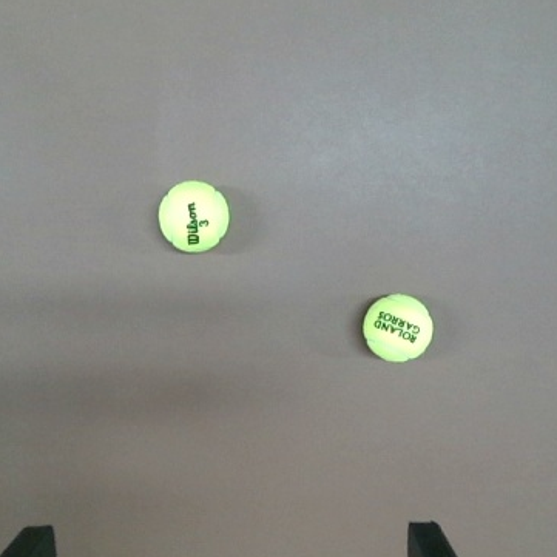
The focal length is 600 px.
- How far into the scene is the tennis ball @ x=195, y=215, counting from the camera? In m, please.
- 0.561 meters
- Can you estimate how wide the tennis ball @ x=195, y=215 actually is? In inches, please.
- 2.6 inches
